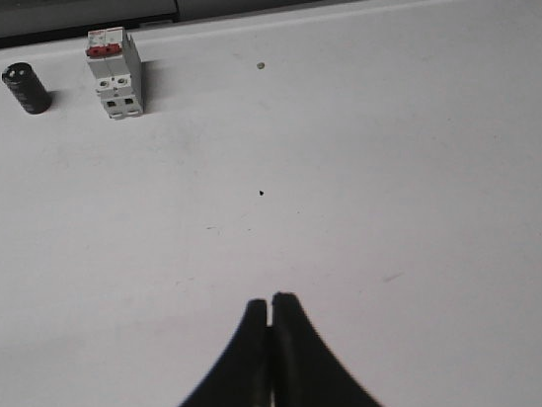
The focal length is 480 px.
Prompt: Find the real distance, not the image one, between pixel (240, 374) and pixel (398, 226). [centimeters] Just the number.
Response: 36.4

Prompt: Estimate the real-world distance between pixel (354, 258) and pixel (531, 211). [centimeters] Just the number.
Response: 16.0

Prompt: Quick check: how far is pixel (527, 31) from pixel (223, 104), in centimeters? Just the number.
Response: 34.6

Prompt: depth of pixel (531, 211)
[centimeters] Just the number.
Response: 42.5

